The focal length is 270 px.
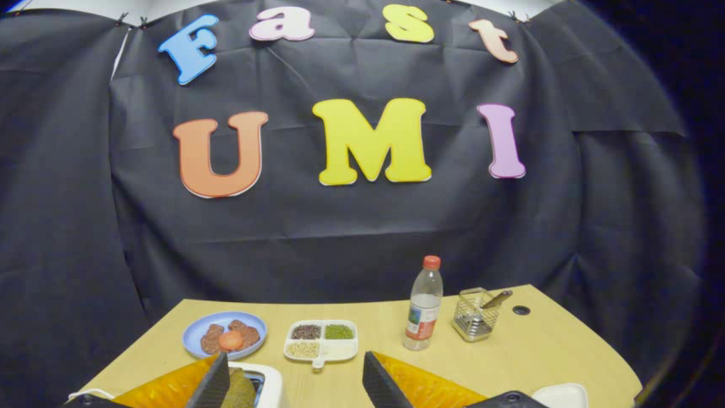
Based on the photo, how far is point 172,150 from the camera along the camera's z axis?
0.716 m

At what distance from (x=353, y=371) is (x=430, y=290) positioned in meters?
0.230

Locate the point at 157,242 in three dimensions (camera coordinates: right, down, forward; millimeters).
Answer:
(-646, 123, 684)

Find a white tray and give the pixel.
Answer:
(564,399)

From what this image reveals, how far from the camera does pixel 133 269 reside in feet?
2.021

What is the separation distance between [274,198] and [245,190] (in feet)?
0.304

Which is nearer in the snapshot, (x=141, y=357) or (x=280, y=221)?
(x=141, y=357)

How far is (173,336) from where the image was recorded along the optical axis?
45.3cm

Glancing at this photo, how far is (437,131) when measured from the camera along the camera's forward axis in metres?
0.865

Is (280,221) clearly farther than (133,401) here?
Yes

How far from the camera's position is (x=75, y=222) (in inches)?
16.87

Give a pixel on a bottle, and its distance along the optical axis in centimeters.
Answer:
(424, 305), 49.2 centimeters

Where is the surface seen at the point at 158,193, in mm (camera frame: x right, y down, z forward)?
(-616, -58, 669)

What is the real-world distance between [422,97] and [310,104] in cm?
37.3

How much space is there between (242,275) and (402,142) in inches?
27.45

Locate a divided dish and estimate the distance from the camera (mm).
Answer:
[323,341], 505 mm

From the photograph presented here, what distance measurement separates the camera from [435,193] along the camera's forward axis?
874 mm

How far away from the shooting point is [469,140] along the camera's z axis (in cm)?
87.3

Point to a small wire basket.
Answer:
[476,315]

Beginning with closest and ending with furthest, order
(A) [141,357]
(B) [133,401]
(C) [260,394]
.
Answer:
1. (B) [133,401]
2. (C) [260,394]
3. (A) [141,357]

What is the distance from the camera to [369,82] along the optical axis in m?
0.824
